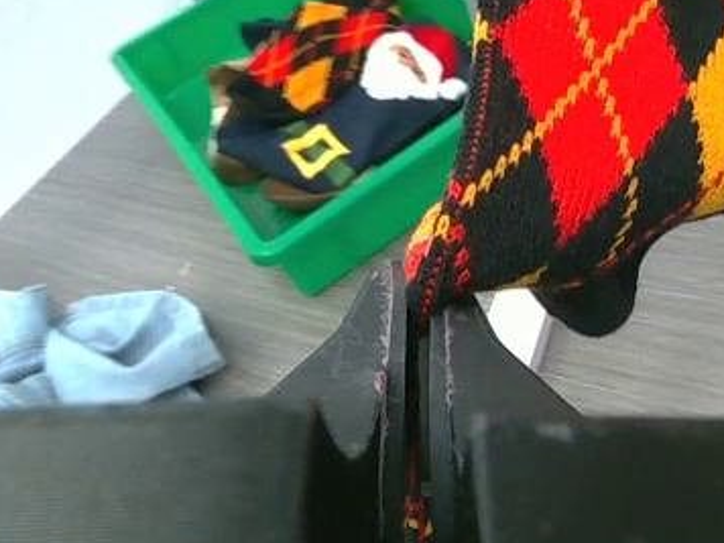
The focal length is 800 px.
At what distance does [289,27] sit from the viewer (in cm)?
61.1

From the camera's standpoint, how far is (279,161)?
560mm

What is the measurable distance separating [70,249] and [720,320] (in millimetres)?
493

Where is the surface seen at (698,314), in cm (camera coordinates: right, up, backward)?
(17.7, -2.3, -40.7)

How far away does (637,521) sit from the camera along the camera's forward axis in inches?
1.25

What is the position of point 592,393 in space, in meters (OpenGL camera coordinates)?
(0.118, -0.062, -0.402)

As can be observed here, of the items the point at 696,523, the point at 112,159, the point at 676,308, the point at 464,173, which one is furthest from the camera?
the point at 112,159

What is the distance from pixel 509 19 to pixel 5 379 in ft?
1.467

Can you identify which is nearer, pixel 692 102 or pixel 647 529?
pixel 647 529

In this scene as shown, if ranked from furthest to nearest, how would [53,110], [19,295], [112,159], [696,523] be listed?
[53,110] → [112,159] → [19,295] → [696,523]

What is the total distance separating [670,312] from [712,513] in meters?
0.412

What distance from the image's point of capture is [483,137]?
0.122 m

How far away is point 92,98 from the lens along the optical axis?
2.781ft

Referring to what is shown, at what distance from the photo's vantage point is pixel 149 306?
52.2cm

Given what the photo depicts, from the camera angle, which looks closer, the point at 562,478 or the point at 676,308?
the point at 562,478

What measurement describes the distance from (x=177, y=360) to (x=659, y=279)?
0.275m

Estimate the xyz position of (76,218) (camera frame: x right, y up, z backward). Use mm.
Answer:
(-236, 45, -686)

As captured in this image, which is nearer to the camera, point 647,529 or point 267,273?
point 647,529

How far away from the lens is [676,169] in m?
0.137

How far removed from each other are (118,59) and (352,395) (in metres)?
0.687

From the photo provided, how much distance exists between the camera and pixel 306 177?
550 mm

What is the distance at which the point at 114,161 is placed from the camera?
72.4 cm

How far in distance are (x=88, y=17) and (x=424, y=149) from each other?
0.504 m
